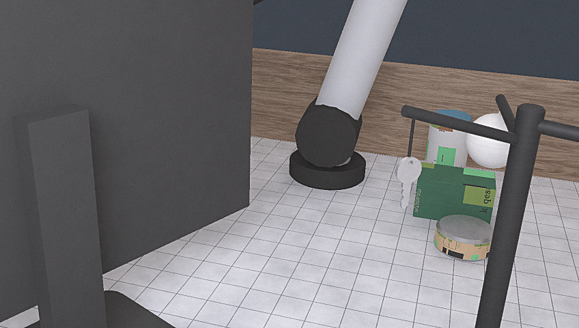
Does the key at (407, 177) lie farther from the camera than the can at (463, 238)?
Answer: no
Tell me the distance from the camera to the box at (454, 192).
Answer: 94.4 centimetres
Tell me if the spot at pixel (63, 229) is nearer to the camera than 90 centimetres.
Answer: yes
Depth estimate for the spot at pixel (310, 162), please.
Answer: 108.0 centimetres
